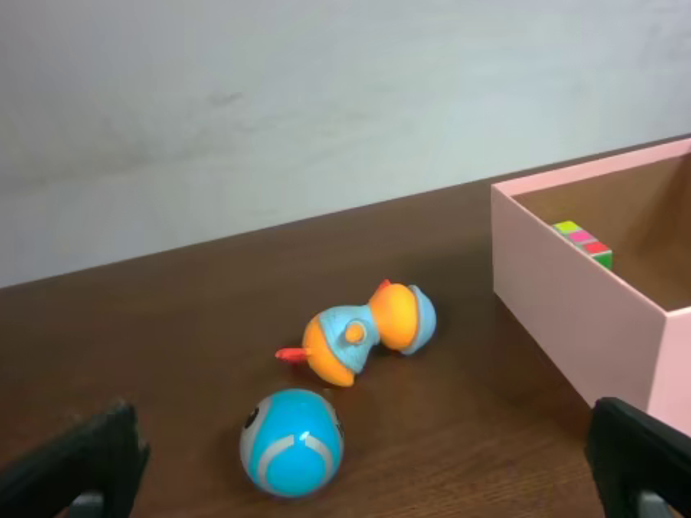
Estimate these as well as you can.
Query: Please tell me whether the spot at <32, 29> or the spot at <498, 403> is farther from the camera.
Result: spot at <32, 29>
Query: Which is farther out, the spot at <364, 428> or the spot at <35, 288>?
Result: spot at <35, 288>
Query: Distance, the spot at <586, 140> to the spot at <32, 29>? Measure in m. A rough figure will do. Number only.
Result: 0.68
Query: Which is closer to where the photo was taken from, the spot at <586, 140> or the spot at <459, 415>?
Result: spot at <459, 415>
Query: At what distance from the camera does the spot at <439, 186> appear? Measure in m. A rough figure will do. Number only.
Result: 0.64
